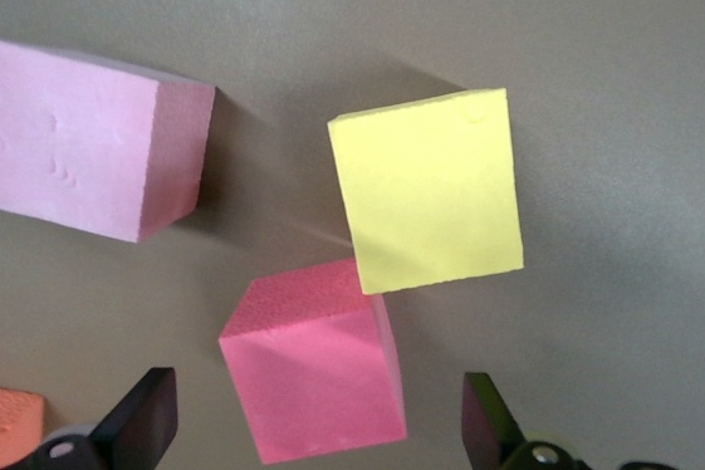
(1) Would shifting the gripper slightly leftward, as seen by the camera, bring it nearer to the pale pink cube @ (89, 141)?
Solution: yes
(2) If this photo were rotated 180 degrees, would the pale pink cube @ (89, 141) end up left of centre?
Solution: no
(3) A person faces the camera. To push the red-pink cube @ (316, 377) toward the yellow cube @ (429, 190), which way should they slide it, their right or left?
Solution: left
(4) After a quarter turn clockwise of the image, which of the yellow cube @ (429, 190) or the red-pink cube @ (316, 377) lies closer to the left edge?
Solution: the red-pink cube
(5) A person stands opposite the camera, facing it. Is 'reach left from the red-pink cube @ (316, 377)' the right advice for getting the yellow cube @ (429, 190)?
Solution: yes
